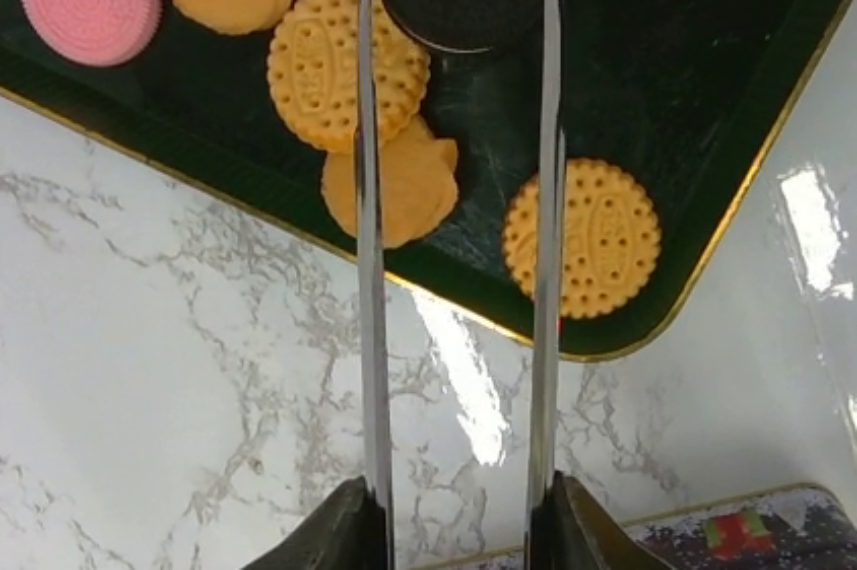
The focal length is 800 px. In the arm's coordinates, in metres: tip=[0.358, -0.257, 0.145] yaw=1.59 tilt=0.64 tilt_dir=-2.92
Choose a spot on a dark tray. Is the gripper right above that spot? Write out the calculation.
Dark tray: at (703, 9)
Spot straight below the gripper: (521, 356)
Gap right in the picture ≈ 0.053 m
Gap up in the picture ≈ 0.106 m
Picture right, in the arm's axes = (cos(yaw), sin(yaw)) = (cos(1.59), sin(1.59)) = (-0.019, 1.000)
Picture up, in the arm's axes = (-sin(yaw), cos(yaw)) = (-1.000, -0.019)
Move = gap right × picture right + gap up × picture up = 0.053 × (-0.019, 1.000) + 0.106 × (-1.000, -0.019) = (-0.107, 0.051) m
New position = tip + move = (0.358, -0.257) + (-0.107, 0.051) = (0.251, -0.206) m
Distance to move = √((-0.107)² + 0.051²) = 0.119 m
Lined up (within 0.02 m)? 0.119 ≥ 0.02, so no
